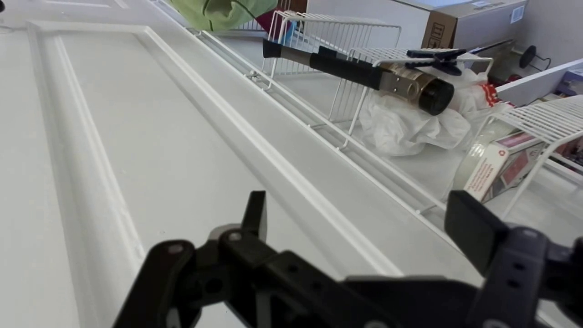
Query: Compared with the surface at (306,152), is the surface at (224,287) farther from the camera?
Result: no
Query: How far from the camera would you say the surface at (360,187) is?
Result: 38.1 centimeters
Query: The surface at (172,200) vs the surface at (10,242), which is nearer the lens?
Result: the surface at (10,242)
